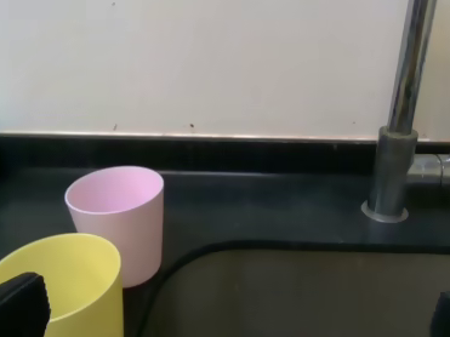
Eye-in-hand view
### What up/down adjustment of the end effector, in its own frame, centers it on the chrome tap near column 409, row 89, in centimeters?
down: 3.8 cm

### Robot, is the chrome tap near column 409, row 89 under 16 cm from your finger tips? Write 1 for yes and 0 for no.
0

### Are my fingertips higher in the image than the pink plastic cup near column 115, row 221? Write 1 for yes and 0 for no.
0

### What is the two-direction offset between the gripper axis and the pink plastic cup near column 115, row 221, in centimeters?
left: 9.3 cm and down: 9.7 cm

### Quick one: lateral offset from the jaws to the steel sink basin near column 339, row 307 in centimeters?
right: 8.3 cm

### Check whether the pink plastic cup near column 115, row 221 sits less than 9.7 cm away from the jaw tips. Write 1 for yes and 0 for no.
0

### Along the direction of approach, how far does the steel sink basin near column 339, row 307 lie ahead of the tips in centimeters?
approximately 17.8 cm

